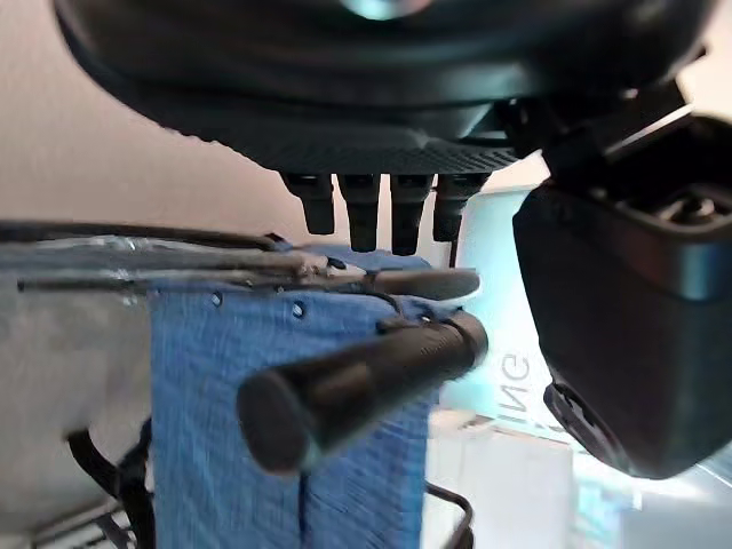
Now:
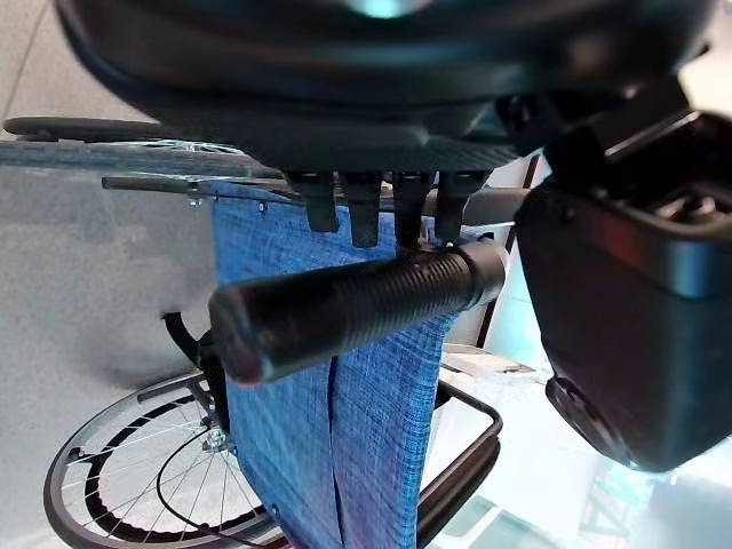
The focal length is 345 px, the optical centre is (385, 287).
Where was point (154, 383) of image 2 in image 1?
[54, 524]
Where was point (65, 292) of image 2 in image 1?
out of view
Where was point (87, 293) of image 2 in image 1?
out of view
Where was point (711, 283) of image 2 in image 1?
on the gripper
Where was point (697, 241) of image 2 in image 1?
on the gripper
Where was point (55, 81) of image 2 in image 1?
out of view
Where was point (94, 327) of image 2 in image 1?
out of view
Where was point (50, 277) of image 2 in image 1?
out of view
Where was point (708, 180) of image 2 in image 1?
on the gripper
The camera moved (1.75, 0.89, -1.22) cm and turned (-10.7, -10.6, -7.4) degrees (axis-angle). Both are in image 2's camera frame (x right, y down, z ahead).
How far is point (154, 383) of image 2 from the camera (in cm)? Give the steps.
In image 1: (54, 524)
Lens distortion: too large to triangulate
Depth ≈ 76.9 cm
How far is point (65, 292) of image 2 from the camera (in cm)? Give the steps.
In image 1: out of view, so can't triangulate
Depth ≈ 61.7 cm
